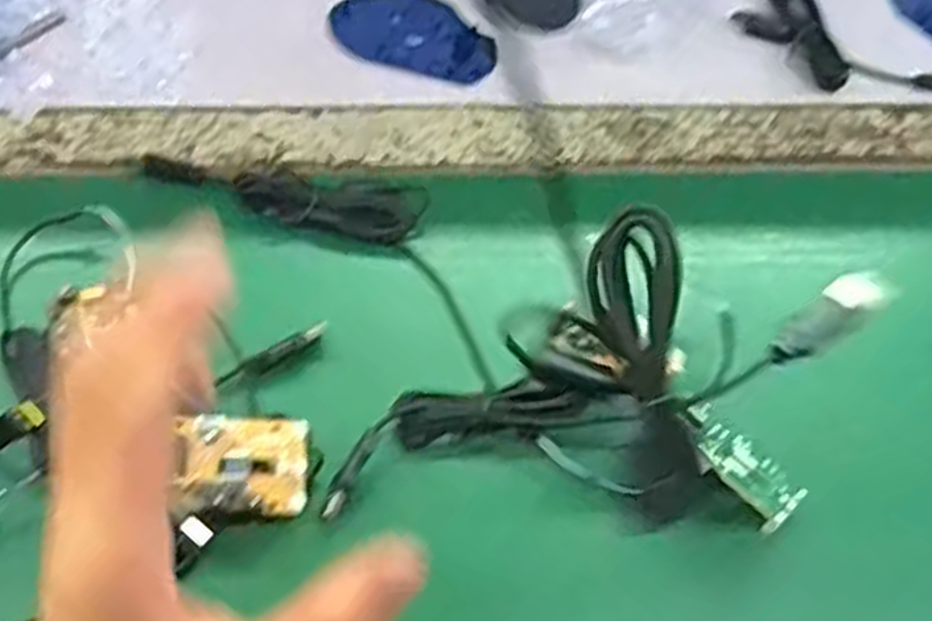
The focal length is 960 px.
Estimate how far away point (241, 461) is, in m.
0.449
